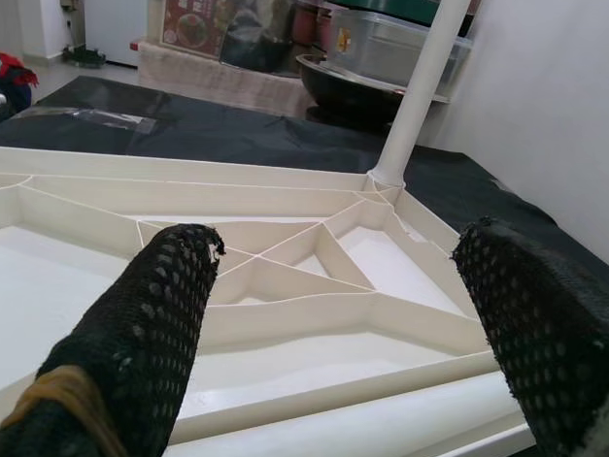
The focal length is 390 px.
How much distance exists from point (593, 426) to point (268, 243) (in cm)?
31.2

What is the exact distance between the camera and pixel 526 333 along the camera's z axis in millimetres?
73

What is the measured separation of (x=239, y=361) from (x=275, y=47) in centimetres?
115.6

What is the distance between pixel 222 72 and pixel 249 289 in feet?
3.38

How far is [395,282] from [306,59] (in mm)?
887

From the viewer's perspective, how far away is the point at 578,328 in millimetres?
62

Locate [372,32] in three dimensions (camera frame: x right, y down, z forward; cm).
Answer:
(15.4, -44.2, 88.4)

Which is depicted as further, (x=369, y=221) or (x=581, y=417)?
(x=369, y=221)

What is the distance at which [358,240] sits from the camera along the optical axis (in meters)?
0.43

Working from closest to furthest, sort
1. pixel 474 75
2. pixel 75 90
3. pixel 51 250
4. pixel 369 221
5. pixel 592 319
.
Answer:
pixel 592 319
pixel 51 250
pixel 369 221
pixel 75 90
pixel 474 75

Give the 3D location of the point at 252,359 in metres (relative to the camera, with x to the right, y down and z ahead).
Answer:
(-0.034, 0.086, 0.259)

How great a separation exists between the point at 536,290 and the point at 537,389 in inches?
0.71

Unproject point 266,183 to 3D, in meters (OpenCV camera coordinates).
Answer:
(-0.043, -0.052, 0.458)

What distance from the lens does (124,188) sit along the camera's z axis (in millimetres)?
371

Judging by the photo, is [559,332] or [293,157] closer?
[559,332]

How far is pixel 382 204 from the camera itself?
18.32 inches

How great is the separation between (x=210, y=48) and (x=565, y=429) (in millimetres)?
1271

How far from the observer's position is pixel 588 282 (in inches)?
2.66

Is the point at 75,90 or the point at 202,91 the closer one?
the point at 75,90

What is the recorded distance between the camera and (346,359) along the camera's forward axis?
10.97 inches

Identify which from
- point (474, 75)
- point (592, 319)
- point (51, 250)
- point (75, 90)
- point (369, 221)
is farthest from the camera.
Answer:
point (474, 75)

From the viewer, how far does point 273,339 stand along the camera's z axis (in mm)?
276

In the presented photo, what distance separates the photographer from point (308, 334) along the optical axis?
28.9 centimetres
